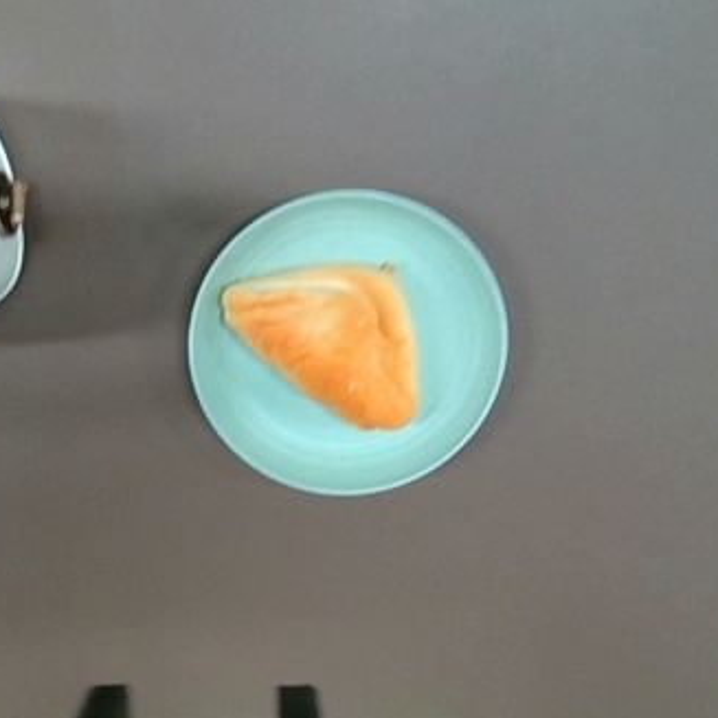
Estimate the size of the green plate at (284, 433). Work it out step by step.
Physical span ≈ 20.0 cm
Edges: (189, 343), (506, 343)
Apparent span = 506 - 189 = 317 px
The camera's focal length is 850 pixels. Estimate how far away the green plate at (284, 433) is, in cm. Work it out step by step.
Distance from the camera = focal length * physical span / apparent span = 850 * 20.0 / 317 = 53.6 cm
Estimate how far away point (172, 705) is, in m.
0.67
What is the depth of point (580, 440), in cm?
56.7
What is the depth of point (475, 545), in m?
0.60
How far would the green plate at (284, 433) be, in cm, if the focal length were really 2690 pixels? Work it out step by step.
Distance from the camera = focal length * physical span / apparent span = 2690 * 20.0 / 317 = 169.7 cm
